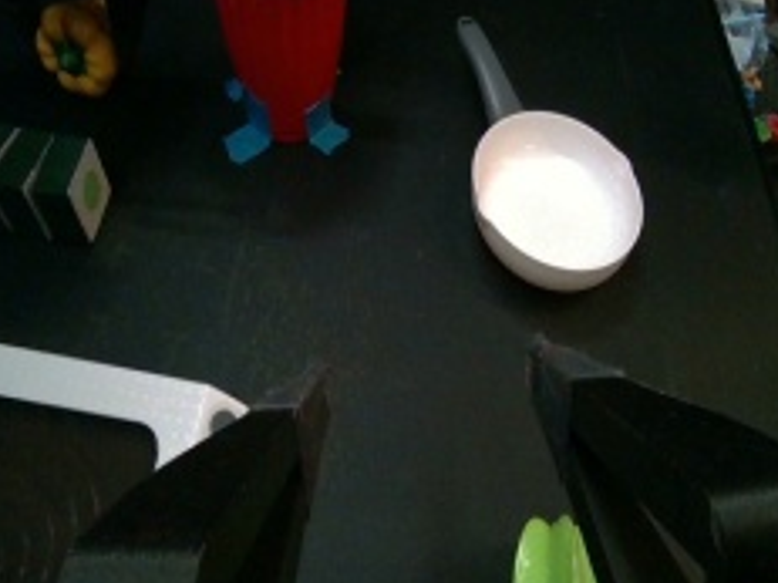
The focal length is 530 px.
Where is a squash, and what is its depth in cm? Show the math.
Location: (75, 42)
Edge pixels: (37, 54), (113, 38)
Size in the image = √((113 − 37)² + (54 − 38)²) = 78 px
Real size ≈ 5.4 cm
Distance from the camera = focal length × real size / size in the image = 530 × 5.4 / 78 = 36.7 cm
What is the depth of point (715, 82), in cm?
53.1
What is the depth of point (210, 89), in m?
0.412
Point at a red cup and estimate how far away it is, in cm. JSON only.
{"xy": [281, 25], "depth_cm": 32.3}
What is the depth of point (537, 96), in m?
0.474
